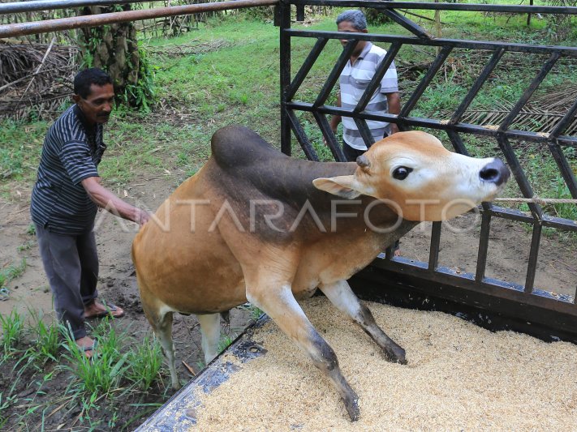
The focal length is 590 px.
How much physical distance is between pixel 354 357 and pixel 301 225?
2.18 feet

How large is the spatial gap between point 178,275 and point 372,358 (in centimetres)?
92

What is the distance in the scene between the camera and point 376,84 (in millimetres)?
2731

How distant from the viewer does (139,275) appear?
9.29ft

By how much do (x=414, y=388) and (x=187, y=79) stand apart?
7.68 metres

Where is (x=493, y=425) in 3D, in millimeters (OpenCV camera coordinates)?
(749, 767, 2158)

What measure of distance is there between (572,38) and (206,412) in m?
9.16

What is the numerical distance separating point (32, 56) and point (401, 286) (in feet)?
22.9

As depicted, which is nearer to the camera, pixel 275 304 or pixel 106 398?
pixel 275 304

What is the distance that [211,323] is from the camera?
10.1 feet

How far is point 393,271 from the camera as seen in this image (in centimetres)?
296

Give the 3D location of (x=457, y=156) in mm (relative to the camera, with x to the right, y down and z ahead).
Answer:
(581, -207, 2036)

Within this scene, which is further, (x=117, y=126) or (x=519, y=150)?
(x=117, y=126)

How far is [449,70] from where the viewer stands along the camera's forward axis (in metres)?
7.96

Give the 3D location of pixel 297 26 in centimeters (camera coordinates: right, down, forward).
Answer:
(17, -362, 1125)

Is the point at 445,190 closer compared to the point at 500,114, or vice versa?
the point at 445,190

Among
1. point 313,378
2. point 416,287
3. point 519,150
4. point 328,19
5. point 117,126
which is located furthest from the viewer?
point 328,19

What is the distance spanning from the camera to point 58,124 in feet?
10.3

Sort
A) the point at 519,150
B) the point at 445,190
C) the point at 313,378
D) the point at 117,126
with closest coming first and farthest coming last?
the point at 445,190, the point at 313,378, the point at 519,150, the point at 117,126

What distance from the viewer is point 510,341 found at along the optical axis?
8.71ft

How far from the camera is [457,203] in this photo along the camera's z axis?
201 cm

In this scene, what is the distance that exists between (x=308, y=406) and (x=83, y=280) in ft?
7.92

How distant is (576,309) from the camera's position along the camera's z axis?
249 centimetres
